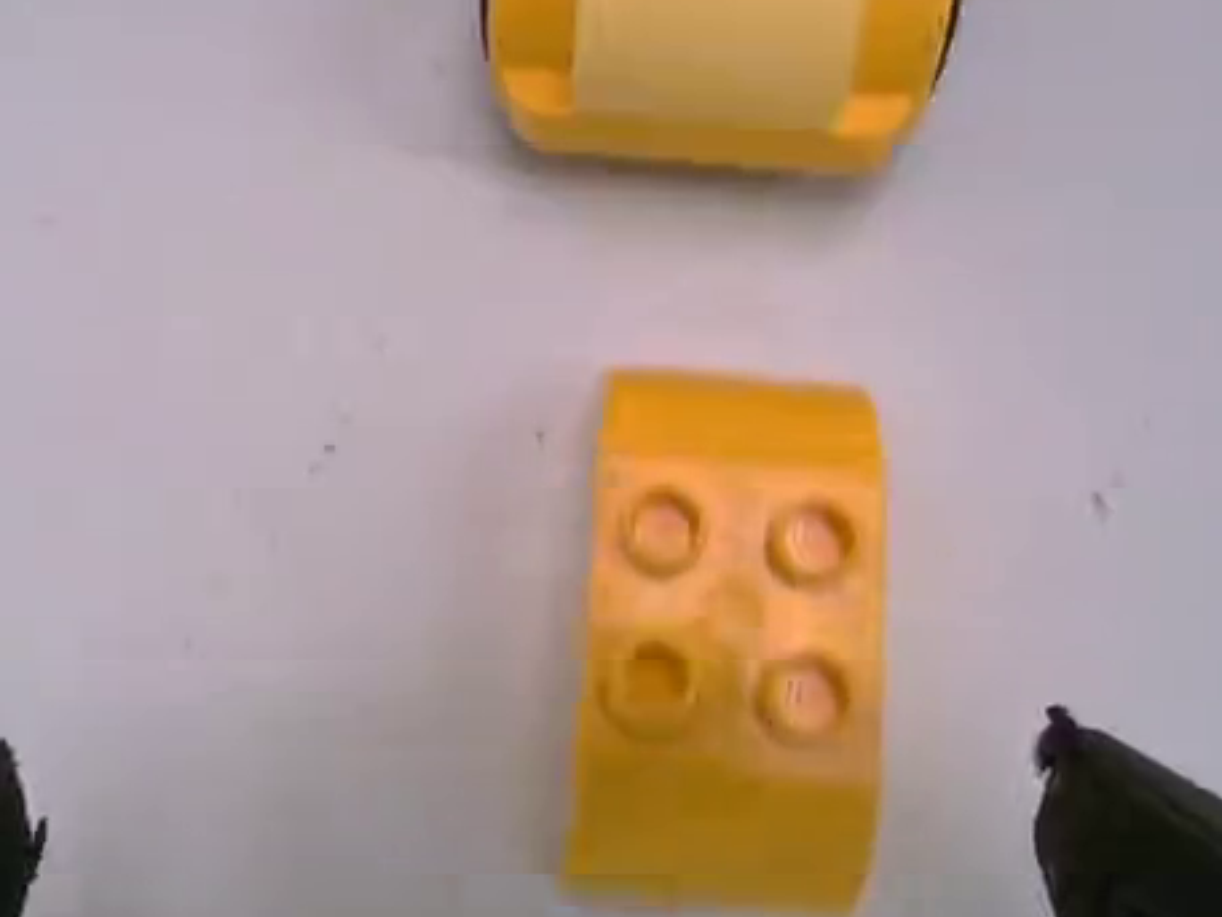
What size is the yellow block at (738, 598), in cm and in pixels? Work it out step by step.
Actual size ≈ 5.9 cm
Opposite edges: (716, 905), (755, 381)
Apparent size = sqrt((755 - 716)^2 + (905 - 381)^2) = 525 px
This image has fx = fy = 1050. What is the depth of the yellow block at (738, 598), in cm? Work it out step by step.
Distance from the camera = focal length * actual size / apparent size = 1050 * 5.9 / 525 = 11.8 cm
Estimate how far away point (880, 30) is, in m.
0.12
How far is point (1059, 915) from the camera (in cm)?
9.2
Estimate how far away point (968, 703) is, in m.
0.13
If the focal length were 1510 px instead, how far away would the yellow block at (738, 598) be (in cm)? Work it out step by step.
Distance from the camera = focal length * actual size / apparent size = 1510 * 5.9 / 525 = 17.0 cm
